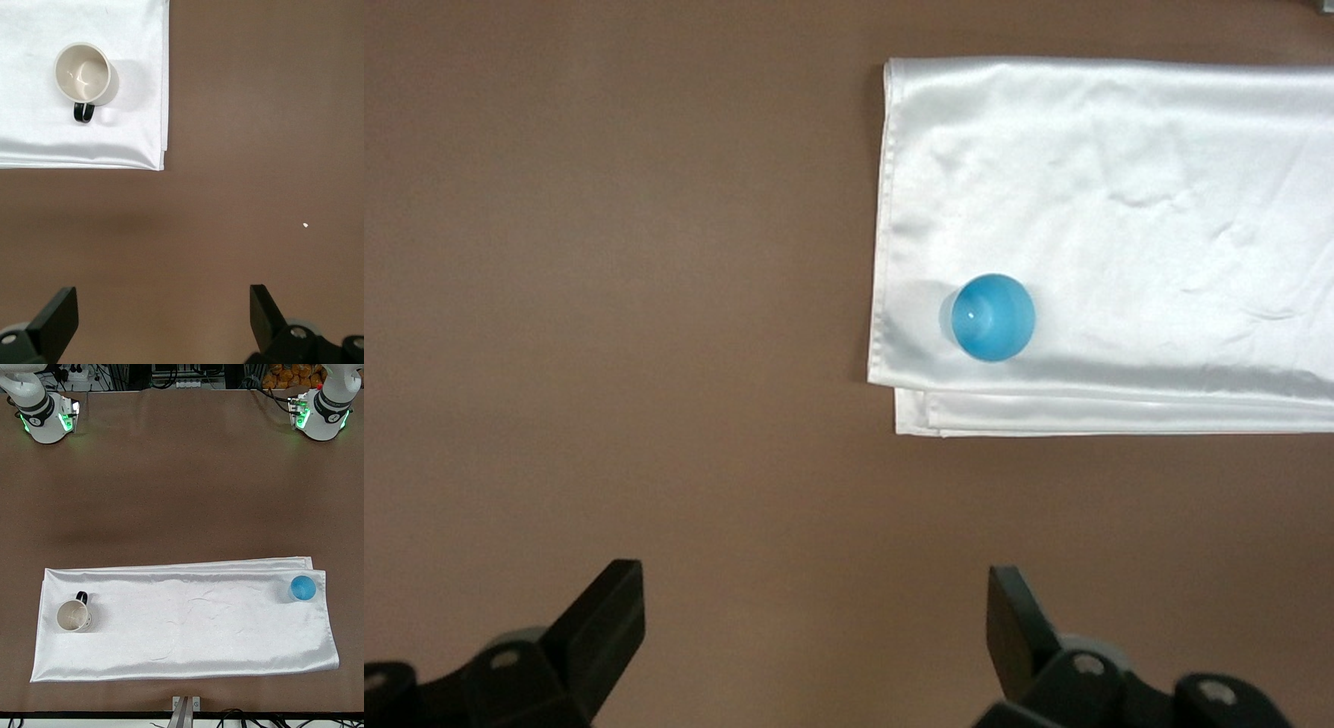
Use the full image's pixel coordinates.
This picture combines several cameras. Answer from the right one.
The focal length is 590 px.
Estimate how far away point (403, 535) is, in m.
0.588
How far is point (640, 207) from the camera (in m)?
0.562
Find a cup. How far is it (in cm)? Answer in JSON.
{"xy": [991, 317], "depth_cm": 51.1}
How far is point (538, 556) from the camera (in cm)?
59.6
